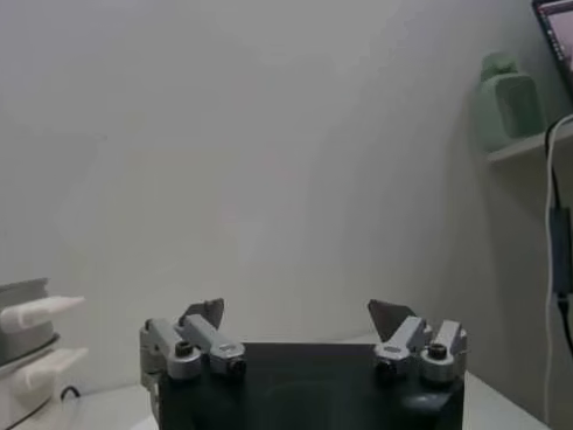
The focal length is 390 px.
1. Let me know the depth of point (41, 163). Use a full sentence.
The distance between the camera and point (41, 163) comes out to 68.6 centimeters.
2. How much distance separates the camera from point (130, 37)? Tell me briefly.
Looking through the camera, point (130, 37) is about 71.0 centimeters away.
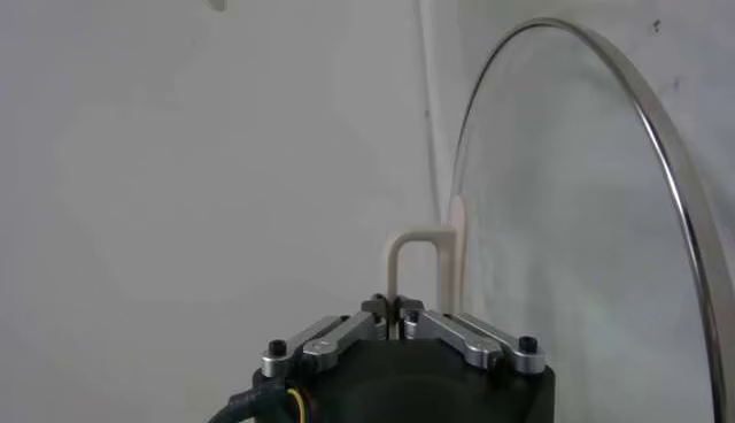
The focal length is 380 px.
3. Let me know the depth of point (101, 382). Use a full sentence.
The distance between the camera and point (101, 382) comes out to 56.6 centimeters.
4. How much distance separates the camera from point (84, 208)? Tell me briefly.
Looking through the camera, point (84, 208) is about 53.5 centimeters away.
